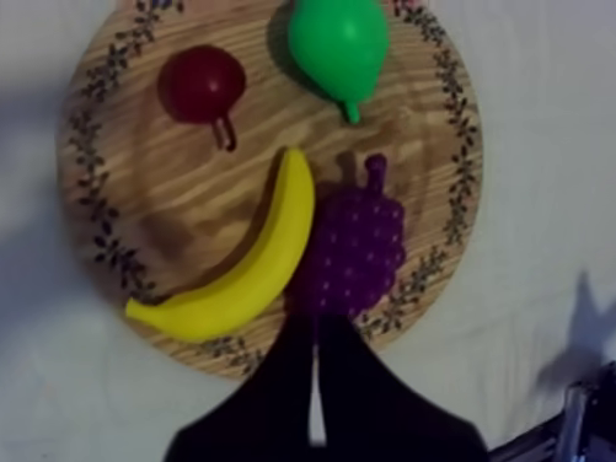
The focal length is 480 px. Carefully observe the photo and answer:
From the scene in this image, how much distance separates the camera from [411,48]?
0.36m

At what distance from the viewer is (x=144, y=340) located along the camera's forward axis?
327mm

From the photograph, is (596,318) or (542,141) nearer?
(542,141)

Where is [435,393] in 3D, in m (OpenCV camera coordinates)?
(0.120, 0.153, 0.416)

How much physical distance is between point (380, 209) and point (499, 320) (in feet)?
0.67

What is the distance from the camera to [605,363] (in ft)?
1.68

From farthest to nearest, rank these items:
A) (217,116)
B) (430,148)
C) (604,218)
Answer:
(604,218)
(430,148)
(217,116)

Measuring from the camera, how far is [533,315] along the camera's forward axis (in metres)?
0.45

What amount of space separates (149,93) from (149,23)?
0.164 feet

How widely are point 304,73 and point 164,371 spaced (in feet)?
0.81

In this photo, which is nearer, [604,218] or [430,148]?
[430,148]

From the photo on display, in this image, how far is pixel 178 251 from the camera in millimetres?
326

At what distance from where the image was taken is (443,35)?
365 mm

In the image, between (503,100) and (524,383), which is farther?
(524,383)

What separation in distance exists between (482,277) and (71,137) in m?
0.36

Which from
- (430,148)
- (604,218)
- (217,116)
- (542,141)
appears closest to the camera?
(217,116)

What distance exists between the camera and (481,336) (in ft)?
1.40

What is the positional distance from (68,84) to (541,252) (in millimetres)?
449

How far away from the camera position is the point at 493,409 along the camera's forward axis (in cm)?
44.7

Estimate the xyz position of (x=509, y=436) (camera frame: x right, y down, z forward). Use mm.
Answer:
(227, 232, 464)

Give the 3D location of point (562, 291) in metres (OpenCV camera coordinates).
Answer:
(0.275, 0.065, 0.459)

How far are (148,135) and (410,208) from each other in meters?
0.21

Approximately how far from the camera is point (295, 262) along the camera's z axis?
12.45 inches
